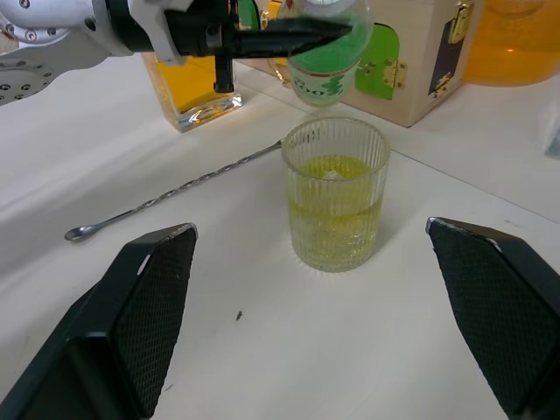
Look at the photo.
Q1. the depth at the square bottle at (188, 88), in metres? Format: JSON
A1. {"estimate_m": 0.394}

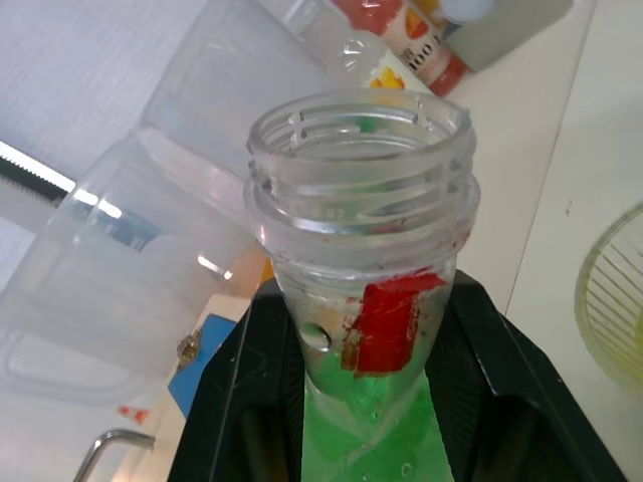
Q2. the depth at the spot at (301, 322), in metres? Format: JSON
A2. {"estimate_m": 0.067}

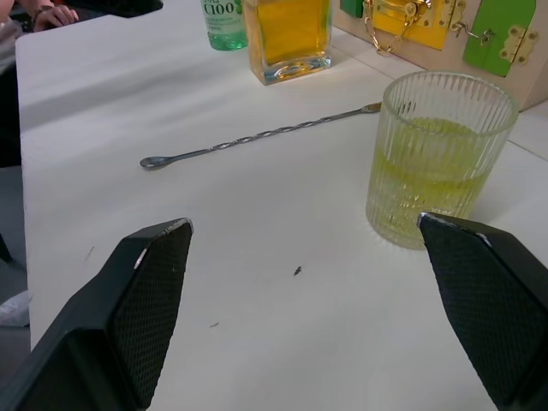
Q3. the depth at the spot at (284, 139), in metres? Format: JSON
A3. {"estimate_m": 0.326}

